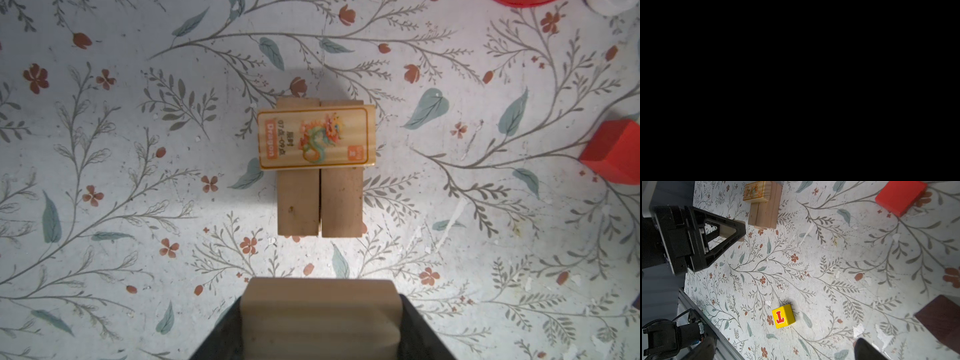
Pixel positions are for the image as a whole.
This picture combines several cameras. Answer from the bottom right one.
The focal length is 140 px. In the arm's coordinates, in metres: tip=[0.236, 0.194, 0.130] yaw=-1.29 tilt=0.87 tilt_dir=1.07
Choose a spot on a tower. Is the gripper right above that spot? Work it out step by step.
Tower: pixel (765, 205)
Spot straight below the gripper: (842, 312)
Gap right in the picture ≈ -0.115 m
Gap up in the picture ≈ 0.164 m
Picture right, in the arm's axes = (cos(yaw), sin(yaw)) = (cos(-1.29), sin(-1.29)) = (0.277, -0.961)
Picture up, in the arm's axes = (-sin(yaw), cos(yaw)) = (0.961, 0.277)
Move = gap right × picture right + gap up × picture up = -0.115 × (0.277, -0.961) + 0.164 × (0.961, 0.277) = (0.126, 0.156) m
Target = tip + move = (0.236, 0.194) + (0.126, 0.156) = (0.362, 0.350) m
Length of the move = √(0.126² + 0.156²) = 0.201 m
Lined up (within 0.02 m)? 0.201 ≥ 0.02, so no
